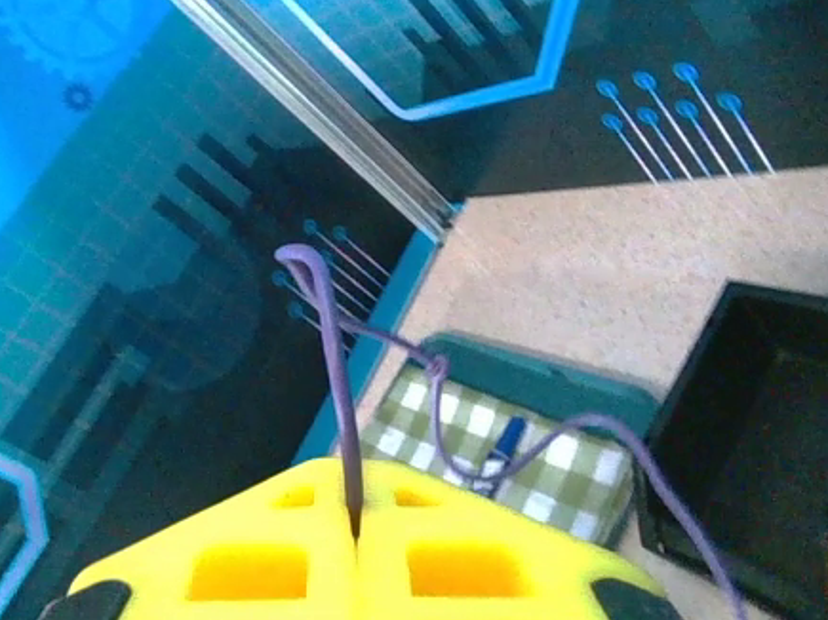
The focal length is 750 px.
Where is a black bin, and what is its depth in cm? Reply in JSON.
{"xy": [769, 421], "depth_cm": 49.7}
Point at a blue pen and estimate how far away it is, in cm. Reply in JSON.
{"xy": [503, 453], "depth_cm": 61.6}
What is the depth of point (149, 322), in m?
0.77
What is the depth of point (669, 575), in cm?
48.5
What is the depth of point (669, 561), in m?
0.46
